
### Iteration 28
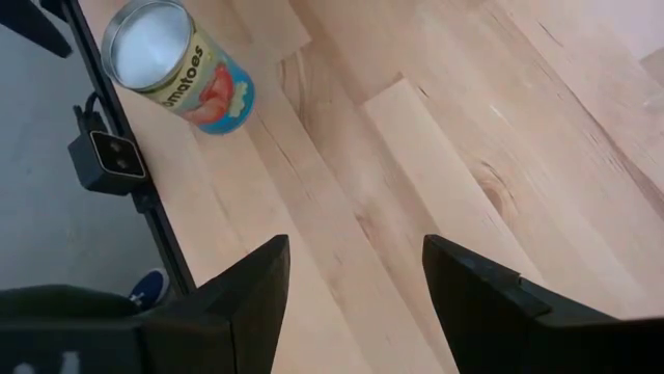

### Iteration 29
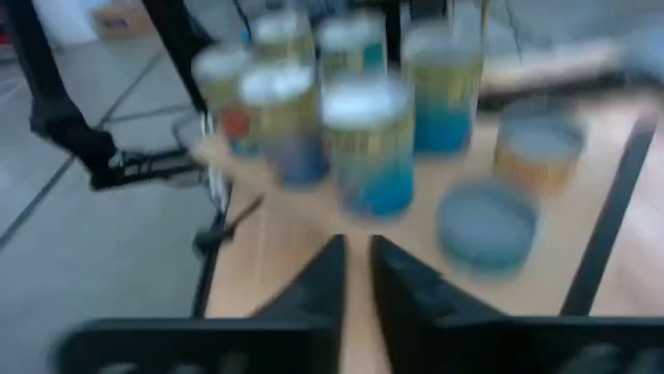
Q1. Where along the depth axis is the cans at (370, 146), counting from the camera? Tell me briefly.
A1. About 0.225 m.

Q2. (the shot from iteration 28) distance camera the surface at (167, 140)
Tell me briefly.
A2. It's 0.320 m away.

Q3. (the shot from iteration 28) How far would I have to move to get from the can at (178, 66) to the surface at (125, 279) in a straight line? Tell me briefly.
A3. They're about 1.322 m apart.

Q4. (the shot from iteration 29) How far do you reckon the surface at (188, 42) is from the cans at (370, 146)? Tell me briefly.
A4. I'd say 0.366 m.

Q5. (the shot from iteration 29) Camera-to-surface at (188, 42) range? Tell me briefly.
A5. It's roughly 0.461 m from the lens.

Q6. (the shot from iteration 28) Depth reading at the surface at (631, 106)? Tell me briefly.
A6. The surface at (631, 106) sits about 0.238 m away.

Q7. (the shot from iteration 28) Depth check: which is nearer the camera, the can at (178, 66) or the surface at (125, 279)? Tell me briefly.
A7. The can at (178, 66) is nearer the lens.

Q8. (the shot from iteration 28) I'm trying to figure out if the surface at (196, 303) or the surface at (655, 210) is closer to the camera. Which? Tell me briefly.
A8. The nearer one is the surface at (196, 303).

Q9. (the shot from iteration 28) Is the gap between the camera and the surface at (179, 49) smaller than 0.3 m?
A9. Yes

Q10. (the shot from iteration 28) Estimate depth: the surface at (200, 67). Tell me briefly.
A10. It's 0.228 m away.

